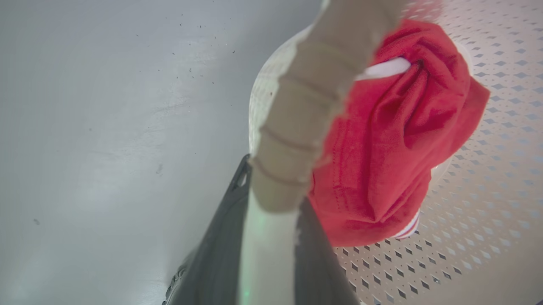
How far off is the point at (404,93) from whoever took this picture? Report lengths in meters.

0.144 meters

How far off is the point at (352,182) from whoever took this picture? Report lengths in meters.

0.155 meters

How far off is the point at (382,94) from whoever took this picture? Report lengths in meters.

0.146 meters

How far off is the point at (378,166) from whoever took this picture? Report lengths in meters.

0.145 meters

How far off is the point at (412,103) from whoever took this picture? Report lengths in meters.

0.139 meters

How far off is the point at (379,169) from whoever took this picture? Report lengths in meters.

0.145 meters

